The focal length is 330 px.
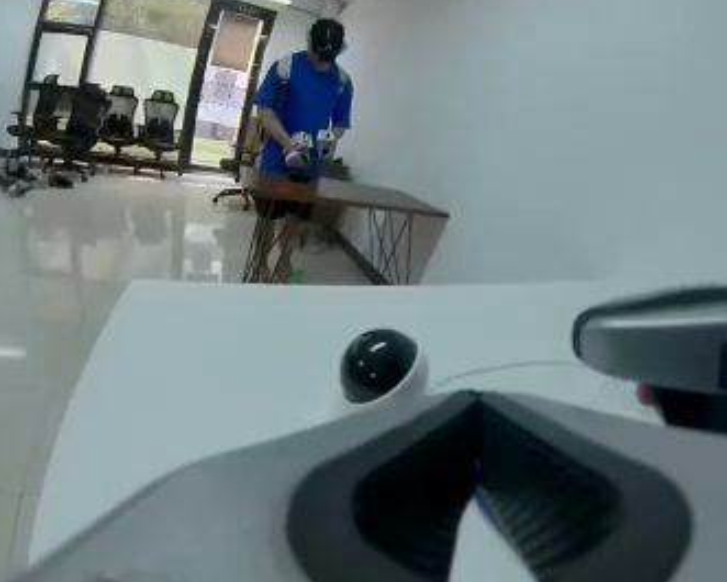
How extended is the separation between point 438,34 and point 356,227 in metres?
1.580

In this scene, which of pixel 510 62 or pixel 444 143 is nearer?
pixel 510 62

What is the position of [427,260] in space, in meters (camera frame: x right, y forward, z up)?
(0.347, 1.814, 0.167)

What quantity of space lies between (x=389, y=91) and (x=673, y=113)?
6.776ft

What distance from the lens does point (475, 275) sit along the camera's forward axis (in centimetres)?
147.1

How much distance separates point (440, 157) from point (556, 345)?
4.845ft

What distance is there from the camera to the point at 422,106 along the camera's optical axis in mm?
1833

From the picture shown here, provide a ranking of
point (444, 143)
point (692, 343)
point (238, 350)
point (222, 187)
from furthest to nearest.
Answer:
1. point (222, 187)
2. point (444, 143)
3. point (238, 350)
4. point (692, 343)

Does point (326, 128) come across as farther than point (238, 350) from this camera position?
Yes

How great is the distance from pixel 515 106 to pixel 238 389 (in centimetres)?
145.2

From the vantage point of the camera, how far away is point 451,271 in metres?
1.628

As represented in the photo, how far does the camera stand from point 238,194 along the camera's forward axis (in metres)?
3.836

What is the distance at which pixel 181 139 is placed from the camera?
4252 mm

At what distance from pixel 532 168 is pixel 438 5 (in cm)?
154.3

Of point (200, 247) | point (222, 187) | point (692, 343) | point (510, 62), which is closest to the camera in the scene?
point (692, 343)

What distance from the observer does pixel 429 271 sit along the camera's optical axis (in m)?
1.802

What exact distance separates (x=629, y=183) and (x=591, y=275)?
338 mm

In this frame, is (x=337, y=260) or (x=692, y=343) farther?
(x=337, y=260)

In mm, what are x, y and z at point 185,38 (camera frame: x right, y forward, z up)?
(-2638, 3685, 3195)

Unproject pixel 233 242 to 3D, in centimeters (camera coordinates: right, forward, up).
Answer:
(-106.9, 275.3, 36.8)

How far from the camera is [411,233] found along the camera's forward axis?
6.400 feet

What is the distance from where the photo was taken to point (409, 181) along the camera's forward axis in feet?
6.458

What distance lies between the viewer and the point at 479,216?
1428 millimetres
